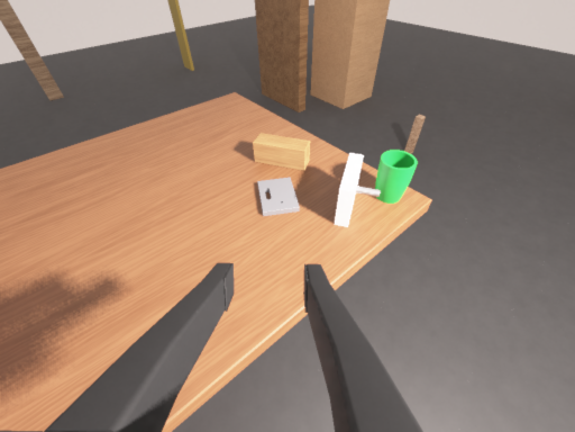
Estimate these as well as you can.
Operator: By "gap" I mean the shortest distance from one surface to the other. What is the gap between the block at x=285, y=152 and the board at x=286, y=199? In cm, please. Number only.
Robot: 3.6
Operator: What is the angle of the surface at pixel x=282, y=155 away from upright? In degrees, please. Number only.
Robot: 0
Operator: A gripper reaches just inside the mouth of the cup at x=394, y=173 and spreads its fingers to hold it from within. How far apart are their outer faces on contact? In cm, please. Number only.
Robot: 4.7
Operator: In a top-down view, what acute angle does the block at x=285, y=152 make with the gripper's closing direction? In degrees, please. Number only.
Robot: 18
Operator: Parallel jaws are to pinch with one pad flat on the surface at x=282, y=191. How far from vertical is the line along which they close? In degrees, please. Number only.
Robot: 0
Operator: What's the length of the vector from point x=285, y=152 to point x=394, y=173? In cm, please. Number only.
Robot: 20.1
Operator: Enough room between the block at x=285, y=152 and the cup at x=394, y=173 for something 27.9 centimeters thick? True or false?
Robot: false
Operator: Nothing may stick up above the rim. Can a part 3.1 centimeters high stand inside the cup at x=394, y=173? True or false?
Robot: true
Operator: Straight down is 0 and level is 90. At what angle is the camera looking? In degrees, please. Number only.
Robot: 44
